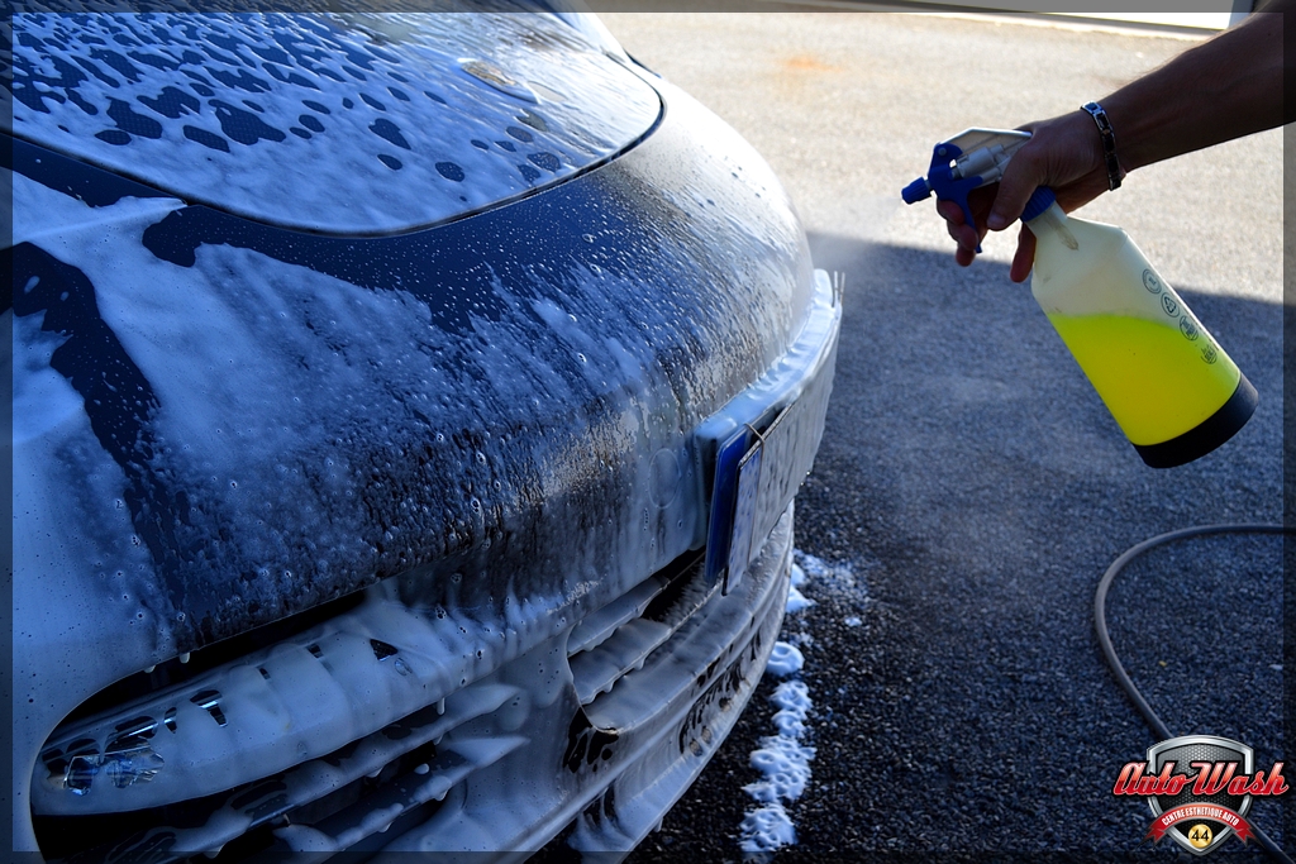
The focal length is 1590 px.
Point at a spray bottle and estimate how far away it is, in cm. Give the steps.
Location: (1110, 314)
Endpoints: (954, 138), (1224, 440)
Size in the image = √((1224 - 954)² + (440 - 138)²) = 405 px
Actual size ≈ 28.0 cm
Distance from the camera = focal length × actual size / size in the image = 1590 × 28.0 / 405 = 109.9 cm
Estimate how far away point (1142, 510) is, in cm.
156.2
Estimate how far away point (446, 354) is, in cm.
83.1
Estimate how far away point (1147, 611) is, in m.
1.399
